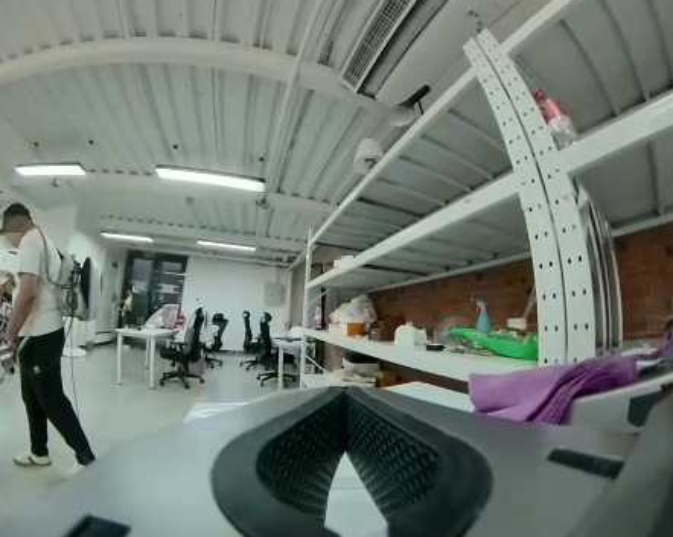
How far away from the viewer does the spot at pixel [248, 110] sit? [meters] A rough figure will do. 1.87 m
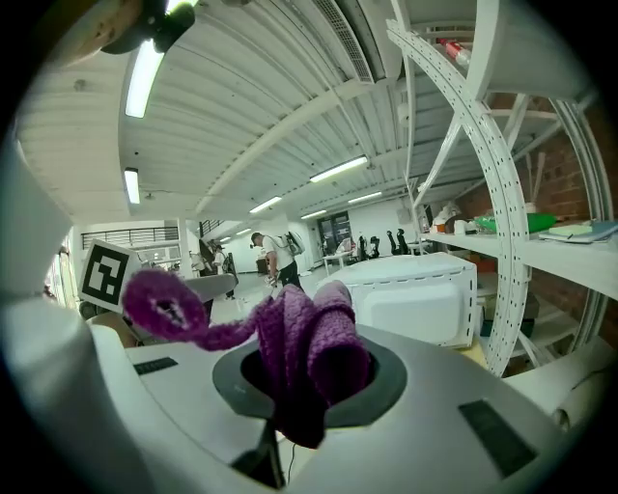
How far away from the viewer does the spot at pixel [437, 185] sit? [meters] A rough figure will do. 0.94 m
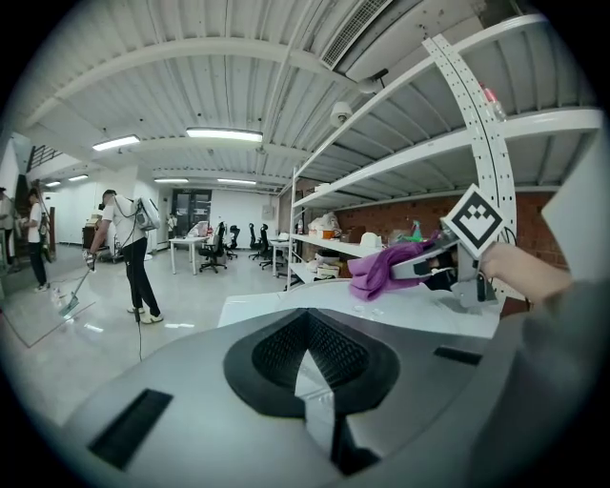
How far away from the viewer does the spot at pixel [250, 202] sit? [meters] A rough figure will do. 5.34 m
